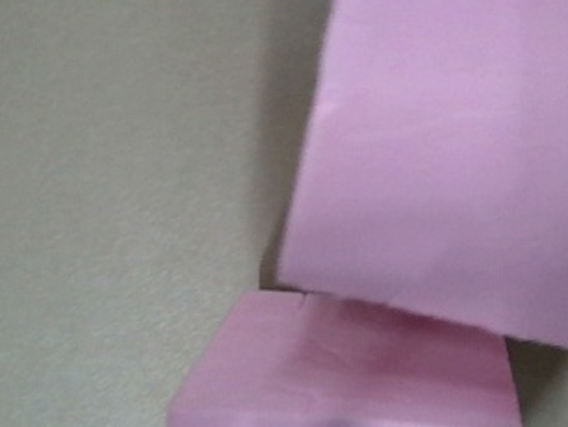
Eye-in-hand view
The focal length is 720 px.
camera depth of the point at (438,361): 14.0 cm.
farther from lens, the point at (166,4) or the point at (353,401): The point at (166,4).
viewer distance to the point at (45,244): 19.0 cm.
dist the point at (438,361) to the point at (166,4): 9.8 cm.
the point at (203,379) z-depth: 13.6 cm.
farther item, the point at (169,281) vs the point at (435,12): The point at (169,281).
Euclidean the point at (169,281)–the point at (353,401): 7.6 cm.
